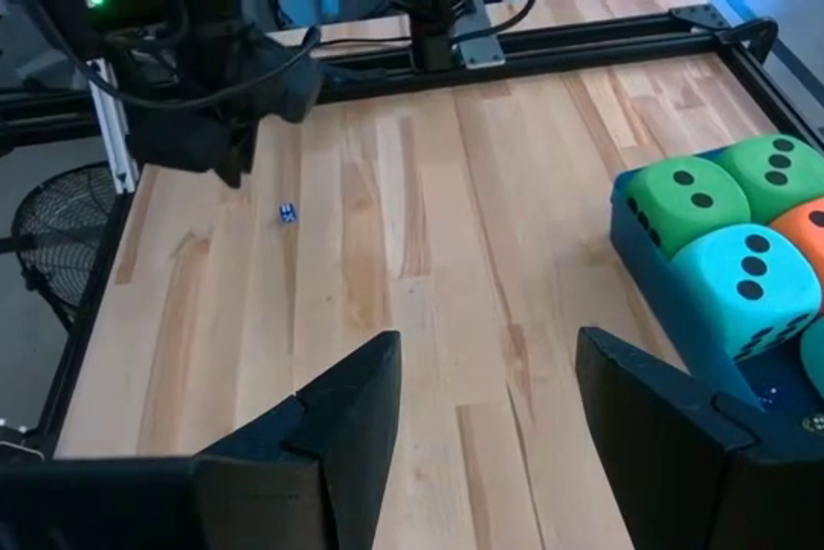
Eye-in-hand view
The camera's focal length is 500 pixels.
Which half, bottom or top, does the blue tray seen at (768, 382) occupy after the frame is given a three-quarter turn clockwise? top
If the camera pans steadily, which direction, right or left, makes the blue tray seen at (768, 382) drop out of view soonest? left
